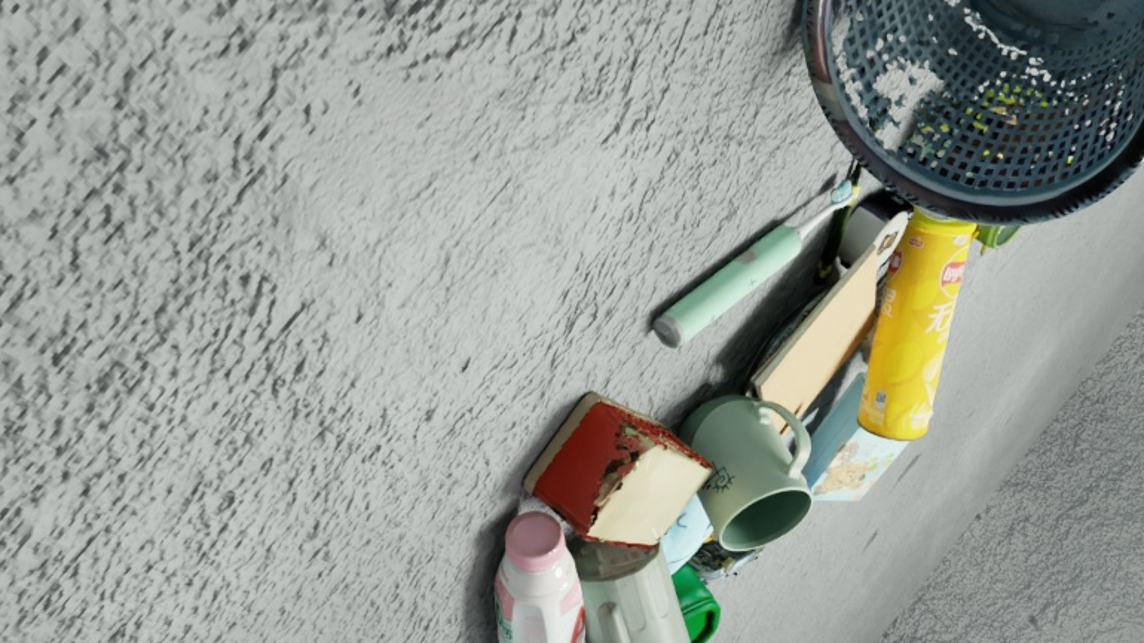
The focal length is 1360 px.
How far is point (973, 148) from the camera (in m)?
1.103
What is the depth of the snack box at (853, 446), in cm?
142.7
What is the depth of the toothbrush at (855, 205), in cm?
108.8
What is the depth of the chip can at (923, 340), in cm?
126.0
